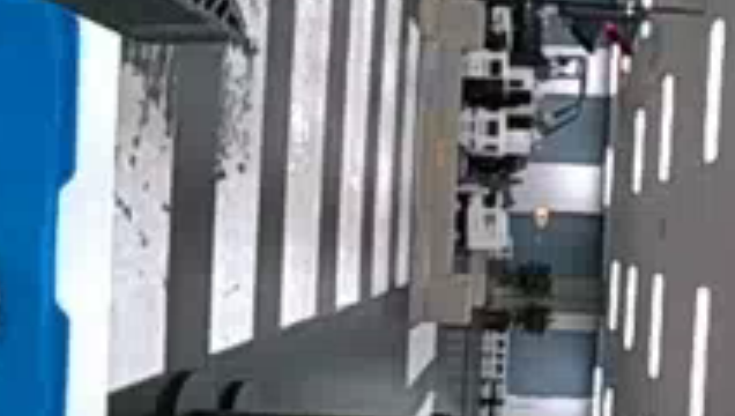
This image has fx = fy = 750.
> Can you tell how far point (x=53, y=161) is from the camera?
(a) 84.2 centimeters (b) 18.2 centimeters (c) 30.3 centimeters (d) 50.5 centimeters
d
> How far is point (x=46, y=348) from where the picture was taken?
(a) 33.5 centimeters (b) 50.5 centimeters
b
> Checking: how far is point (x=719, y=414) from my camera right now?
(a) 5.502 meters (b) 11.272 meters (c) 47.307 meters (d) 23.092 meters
a
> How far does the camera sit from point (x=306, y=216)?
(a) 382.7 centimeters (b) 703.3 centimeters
a
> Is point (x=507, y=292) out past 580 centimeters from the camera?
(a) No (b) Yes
b
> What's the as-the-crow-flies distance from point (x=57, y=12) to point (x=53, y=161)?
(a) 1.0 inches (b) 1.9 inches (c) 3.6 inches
c
